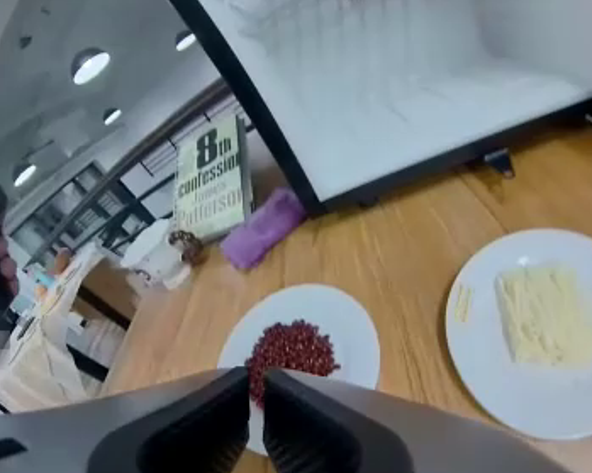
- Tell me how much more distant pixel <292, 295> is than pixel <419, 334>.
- 8.2cm
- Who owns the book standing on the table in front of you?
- I can't tell who owns the book from this photo.
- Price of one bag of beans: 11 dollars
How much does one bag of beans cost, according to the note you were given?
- One bag of beans costs 11 dollars.
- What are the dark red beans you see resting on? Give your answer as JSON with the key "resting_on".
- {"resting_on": "white plate"}
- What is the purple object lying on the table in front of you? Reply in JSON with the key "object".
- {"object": "cloth"}
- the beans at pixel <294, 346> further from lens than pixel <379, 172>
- no
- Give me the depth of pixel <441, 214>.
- 25.8cm
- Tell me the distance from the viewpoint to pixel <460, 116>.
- 26.2cm
